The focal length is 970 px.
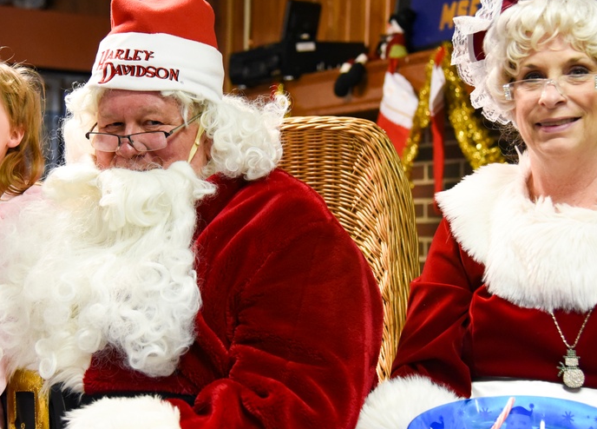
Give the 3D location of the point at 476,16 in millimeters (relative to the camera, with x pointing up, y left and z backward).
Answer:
(411, -371, -2038)

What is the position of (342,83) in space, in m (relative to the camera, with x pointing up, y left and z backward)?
(0.58, -0.20, -4.35)

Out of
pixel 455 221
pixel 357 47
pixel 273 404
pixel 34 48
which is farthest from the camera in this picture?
pixel 34 48

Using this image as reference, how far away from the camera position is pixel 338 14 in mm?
5079

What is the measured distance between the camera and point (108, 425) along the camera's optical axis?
1557 mm

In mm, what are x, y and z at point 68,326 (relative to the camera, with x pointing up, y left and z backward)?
(-203, 420, -1761)

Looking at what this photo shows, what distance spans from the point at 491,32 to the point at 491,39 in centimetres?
1

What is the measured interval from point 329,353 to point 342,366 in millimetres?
32

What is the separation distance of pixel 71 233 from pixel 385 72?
8.55 ft

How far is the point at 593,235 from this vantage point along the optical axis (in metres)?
1.76

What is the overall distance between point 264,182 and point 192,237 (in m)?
0.17

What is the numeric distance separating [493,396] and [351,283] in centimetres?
31

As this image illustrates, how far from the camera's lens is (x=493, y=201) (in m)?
1.95

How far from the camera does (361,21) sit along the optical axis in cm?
493

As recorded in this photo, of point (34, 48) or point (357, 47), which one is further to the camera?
point (34, 48)

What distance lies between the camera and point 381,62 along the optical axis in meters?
4.26

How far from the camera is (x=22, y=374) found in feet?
5.97

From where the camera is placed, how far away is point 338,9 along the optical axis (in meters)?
5.08

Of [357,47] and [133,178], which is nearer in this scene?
[133,178]

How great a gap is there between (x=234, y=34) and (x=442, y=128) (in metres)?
2.17

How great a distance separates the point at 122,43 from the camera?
1910mm

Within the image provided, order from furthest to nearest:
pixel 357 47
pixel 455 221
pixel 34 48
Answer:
pixel 34 48, pixel 357 47, pixel 455 221
